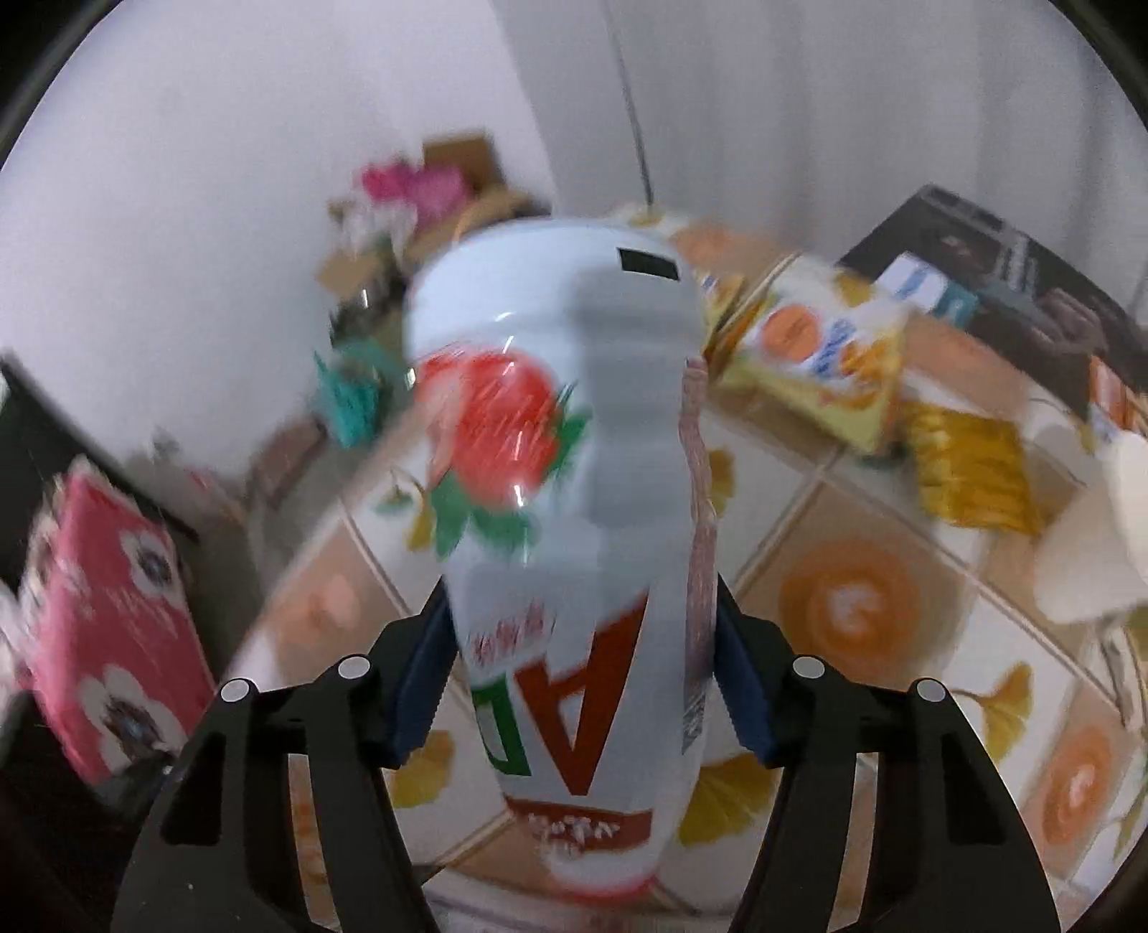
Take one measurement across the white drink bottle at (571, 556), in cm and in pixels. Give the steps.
Actual size ≈ 5.6 cm
Edge pixels: (440, 563), (714, 550)
Size in pixels = √((714 - 440)² + (563 - 550)²) = 274 px
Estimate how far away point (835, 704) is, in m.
0.06
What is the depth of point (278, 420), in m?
1.18
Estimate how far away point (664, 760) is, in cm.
8.0
